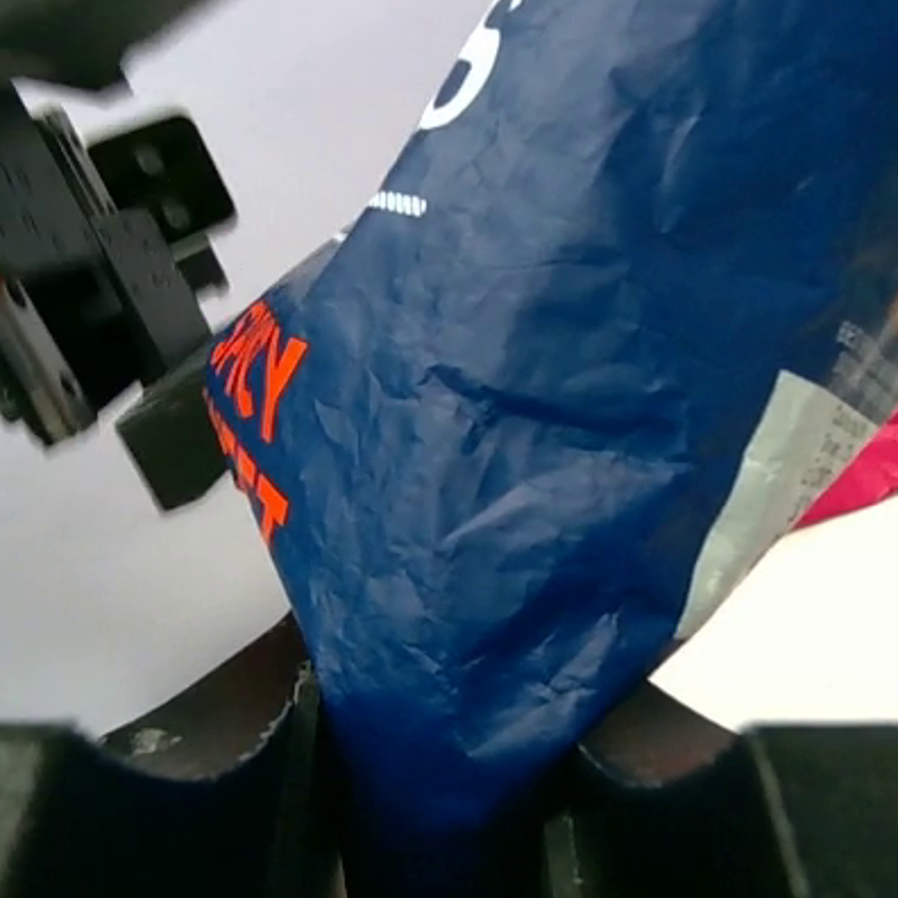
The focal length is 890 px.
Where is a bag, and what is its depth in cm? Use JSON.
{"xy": [633, 293], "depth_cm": 7.8}
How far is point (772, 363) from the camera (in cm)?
8.0
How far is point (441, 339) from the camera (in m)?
0.08
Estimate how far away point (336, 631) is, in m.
0.09
